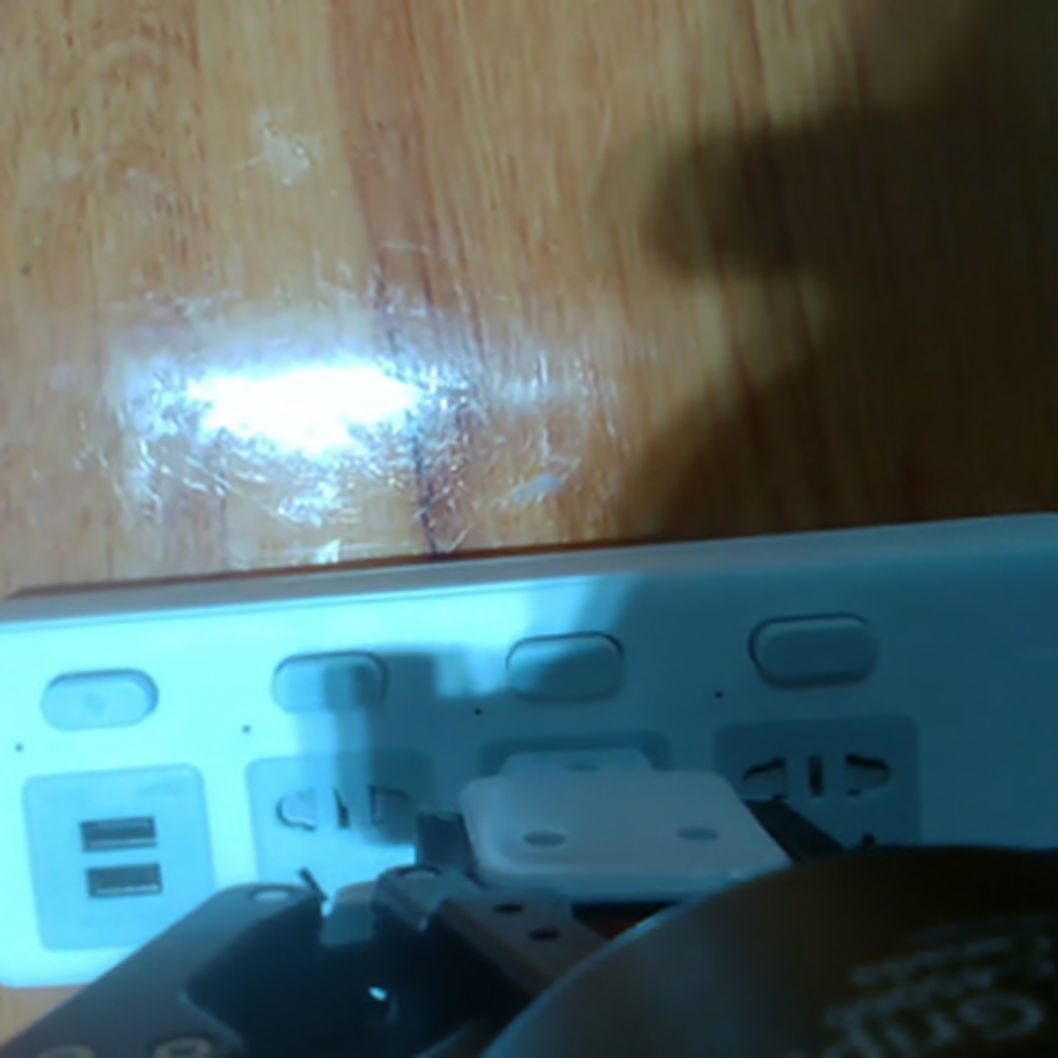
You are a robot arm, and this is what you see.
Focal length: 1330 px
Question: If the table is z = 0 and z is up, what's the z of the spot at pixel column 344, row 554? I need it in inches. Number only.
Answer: 0.0

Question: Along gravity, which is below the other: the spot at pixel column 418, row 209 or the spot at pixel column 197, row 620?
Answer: spot at pixel column 418, row 209

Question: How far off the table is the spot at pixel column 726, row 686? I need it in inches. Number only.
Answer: 1.2

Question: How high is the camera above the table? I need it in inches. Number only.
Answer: 10.2

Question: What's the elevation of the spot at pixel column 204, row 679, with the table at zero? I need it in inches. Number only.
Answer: 1.3

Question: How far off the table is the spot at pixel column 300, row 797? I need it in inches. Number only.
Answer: 1.2

